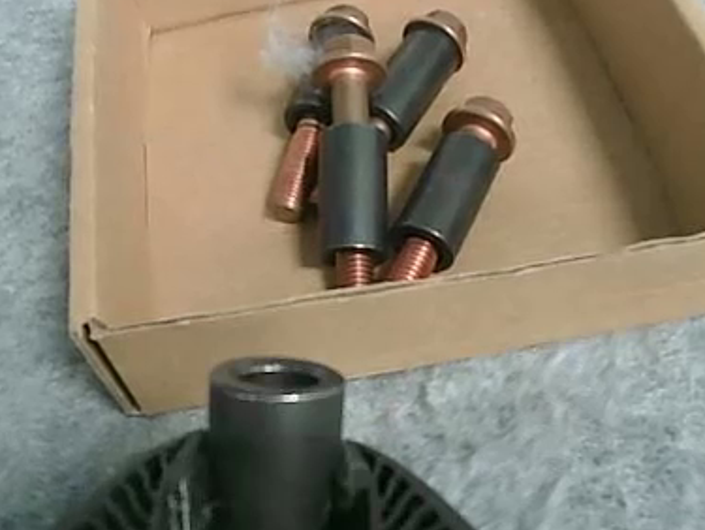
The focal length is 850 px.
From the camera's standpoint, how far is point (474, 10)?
289 millimetres

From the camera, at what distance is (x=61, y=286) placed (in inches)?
9.18

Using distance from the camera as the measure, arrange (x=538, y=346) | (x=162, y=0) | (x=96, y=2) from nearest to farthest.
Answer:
(x=538, y=346) → (x=96, y=2) → (x=162, y=0)

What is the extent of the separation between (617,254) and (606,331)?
35 mm

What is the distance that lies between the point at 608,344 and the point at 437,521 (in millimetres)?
116

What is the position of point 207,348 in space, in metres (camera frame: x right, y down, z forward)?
(-0.032, 0.018, 0.184)

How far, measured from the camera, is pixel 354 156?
223mm

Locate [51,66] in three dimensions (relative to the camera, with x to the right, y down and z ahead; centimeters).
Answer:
(-10.4, -6.9, 29.4)

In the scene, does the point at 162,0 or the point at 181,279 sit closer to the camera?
the point at 181,279

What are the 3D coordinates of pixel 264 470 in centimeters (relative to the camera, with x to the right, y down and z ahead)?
(-1.2, 2.9, 11.8)

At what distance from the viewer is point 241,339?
184 mm

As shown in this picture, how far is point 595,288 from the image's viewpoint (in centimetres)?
19.1

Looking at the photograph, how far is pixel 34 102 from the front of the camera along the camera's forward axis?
283 mm

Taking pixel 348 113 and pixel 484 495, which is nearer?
pixel 484 495

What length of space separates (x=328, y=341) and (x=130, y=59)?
128mm

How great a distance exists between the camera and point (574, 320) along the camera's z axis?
0.664 feet

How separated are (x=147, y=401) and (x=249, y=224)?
6.3 cm

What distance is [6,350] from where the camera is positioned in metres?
0.221

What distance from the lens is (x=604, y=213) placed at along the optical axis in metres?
0.234

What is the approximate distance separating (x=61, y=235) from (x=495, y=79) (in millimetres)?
140

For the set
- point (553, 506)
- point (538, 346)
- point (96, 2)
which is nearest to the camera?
point (553, 506)

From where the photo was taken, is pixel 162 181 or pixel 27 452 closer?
pixel 27 452
